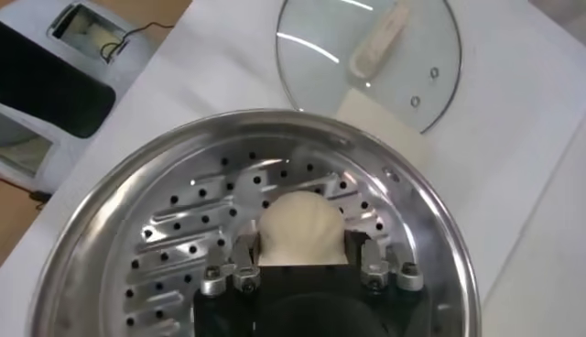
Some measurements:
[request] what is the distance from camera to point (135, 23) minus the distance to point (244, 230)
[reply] about 0.716 m
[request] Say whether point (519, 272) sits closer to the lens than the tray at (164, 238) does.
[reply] no
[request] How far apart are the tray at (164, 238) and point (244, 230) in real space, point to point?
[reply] about 0.069 m
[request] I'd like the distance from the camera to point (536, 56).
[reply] about 0.484 m
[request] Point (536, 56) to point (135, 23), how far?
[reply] about 1.098 m
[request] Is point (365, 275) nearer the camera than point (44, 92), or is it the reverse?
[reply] point (365, 275)
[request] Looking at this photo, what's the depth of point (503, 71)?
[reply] about 0.474 m
